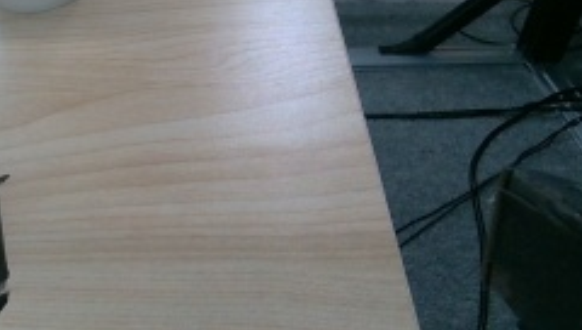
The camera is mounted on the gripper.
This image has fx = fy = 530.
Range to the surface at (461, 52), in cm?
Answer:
144.9 centimetres
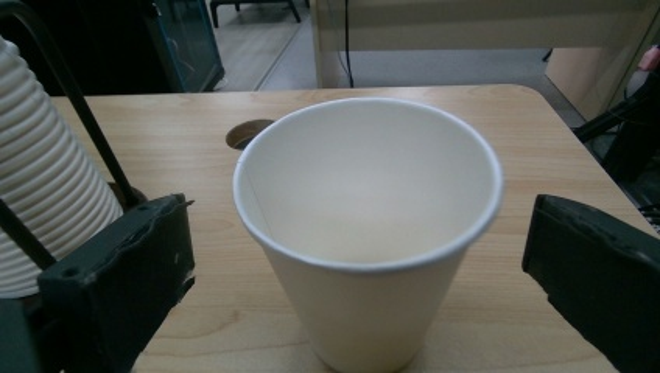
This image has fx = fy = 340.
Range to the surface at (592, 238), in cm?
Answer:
6.8 centimetres
